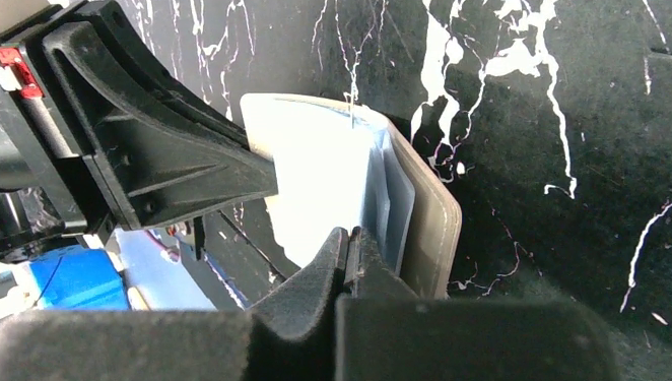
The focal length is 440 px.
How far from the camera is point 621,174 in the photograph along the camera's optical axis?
12.0 centimetres

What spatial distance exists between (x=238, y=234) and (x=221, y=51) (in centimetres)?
14.6

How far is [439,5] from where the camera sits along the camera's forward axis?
0.153 meters

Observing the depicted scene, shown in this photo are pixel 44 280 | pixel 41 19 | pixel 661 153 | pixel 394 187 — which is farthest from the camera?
pixel 44 280

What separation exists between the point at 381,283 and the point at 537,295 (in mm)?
90

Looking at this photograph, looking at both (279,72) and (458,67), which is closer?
(458,67)

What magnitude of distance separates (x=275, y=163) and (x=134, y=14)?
0.871 ft

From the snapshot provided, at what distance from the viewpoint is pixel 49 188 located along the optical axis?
0.204 meters

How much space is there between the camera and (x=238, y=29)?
0.875 ft

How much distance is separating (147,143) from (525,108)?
0.558 ft

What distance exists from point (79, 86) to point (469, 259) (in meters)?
0.175

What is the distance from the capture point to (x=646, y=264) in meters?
0.121

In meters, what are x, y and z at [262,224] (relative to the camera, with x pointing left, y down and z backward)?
(0.051, 0.023, -0.316)

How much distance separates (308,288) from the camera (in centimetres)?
9.2

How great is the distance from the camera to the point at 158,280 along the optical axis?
0.621 m

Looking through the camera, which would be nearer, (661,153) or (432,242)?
(661,153)

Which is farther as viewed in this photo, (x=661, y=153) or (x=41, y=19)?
(x=41, y=19)

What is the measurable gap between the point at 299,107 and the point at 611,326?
0.500ft

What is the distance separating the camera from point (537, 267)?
15.1 centimetres

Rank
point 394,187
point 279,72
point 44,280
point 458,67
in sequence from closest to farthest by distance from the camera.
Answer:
point 458,67 < point 394,187 < point 279,72 < point 44,280

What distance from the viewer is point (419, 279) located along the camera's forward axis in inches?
6.88

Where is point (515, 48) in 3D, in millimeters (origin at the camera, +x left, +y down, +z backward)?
(-57, -45, -135)

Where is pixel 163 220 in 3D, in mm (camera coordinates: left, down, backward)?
(88, 16, -235)
